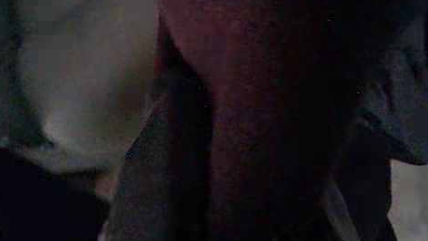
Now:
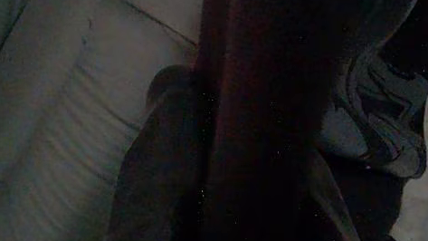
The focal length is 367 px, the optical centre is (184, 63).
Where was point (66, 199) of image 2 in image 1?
[135, 43]
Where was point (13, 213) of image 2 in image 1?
[81, 42]
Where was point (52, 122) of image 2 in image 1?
out of view
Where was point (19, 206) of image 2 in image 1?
[88, 37]
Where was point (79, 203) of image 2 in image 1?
[146, 49]
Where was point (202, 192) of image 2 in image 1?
on the gripper
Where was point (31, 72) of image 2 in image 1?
out of view
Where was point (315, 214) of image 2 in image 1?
on the gripper
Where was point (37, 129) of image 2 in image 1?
out of view
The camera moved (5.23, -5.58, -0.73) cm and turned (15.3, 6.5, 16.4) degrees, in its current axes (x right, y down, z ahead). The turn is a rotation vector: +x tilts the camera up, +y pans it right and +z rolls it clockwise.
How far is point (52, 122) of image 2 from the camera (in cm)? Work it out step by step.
Same point in image 1: out of view, so can't triangulate
Depth by eye ~ 59.4 cm
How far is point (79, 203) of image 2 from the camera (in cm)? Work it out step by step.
Same point in image 1: (146, 49)
Lens distortion: small
With the camera's turn undone = (146, 49) rotated by (-15.3, -6.5, -16.4) degrees = (114, 166)
Parallax in y = 166 - 203 = -37 px
Pixels from centre = 166 - 63 = 103 px
Depth = (focal length * move down - pixels from centre * move ahead) / parallax = (367 * (-5.58) - 103 * (-0.73)) / (-37) = (-2047.86 - (-75.19)) / (-37) = -1972.67 / (-37) = 53.3 cm
